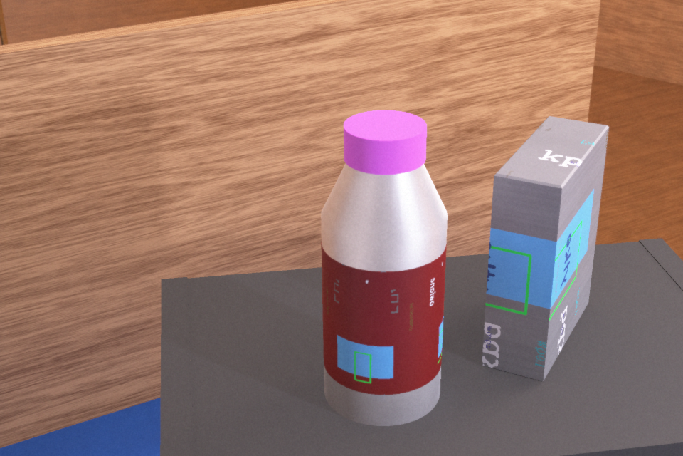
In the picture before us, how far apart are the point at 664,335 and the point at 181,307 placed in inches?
8.71

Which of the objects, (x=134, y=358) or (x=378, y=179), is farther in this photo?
(x=134, y=358)

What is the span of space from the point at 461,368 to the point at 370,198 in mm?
108

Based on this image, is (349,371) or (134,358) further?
(134,358)

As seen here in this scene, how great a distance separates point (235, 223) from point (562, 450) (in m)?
0.508

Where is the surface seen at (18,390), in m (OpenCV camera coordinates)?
(-0.257, 0.129, 0.822)

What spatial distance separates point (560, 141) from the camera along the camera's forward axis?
16.85 inches

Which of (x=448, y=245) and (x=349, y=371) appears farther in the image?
(x=448, y=245)

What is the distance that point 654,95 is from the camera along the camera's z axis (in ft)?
11.120

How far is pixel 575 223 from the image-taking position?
42.2 centimetres

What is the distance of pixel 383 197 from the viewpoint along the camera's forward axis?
1.206 feet

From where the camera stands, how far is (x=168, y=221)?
2.718 ft

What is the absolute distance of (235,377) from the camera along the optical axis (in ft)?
1.426

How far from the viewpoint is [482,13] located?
0.900m

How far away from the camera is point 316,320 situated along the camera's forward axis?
0.475 metres

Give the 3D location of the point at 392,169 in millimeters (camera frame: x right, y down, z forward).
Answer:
(18, -21, 365)

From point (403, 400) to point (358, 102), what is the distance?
503mm

